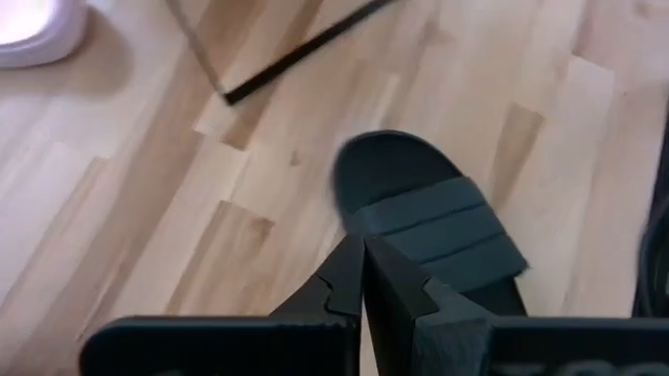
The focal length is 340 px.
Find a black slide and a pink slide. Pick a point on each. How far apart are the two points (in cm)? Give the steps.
Black slide: pixel (410, 202), depth ≈ 20.9 cm
Pink slide: pixel (43, 24), depth ≈ 24.1 cm
Offset in the image plane ≈ 28.6 cm
Depth offset = 24.1 − 20.9 = 3.2 cm
Straight-line distance = √(offset in the image plane² + depth offset²) = √(28.6² + 3.2²) = 28.8 cm
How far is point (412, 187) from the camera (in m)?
0.224
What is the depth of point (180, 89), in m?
0.268
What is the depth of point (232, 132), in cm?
26.3
